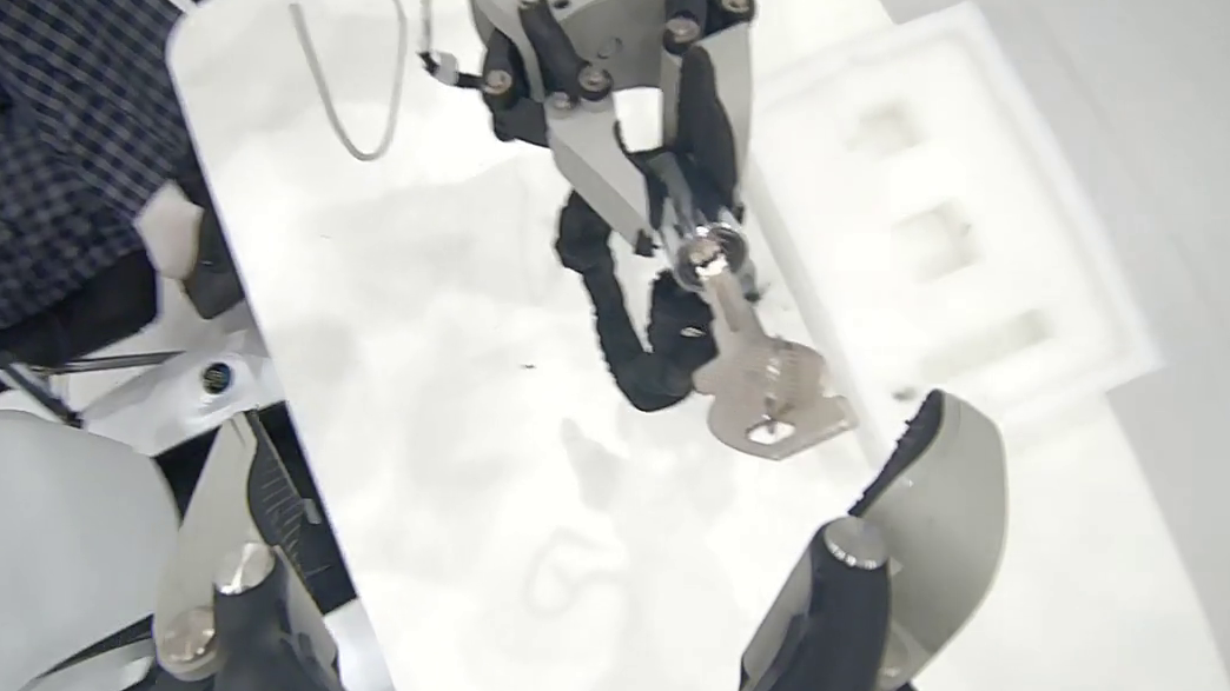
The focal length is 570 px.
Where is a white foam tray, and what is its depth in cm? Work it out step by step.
Pixel: (1013, 170)
Edges: (857, 35), (1031, 425)
Span in pixels = √((1031 - 857)² + (425 - 35)²) = 427 px
Physical span ≈ 31.7 cm
Depth = focal length · physical span / span in pixels = 570 · 31.7 / 427 = 42.3 cm
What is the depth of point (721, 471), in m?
0.443
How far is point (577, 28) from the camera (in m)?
0.175
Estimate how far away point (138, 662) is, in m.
0.433
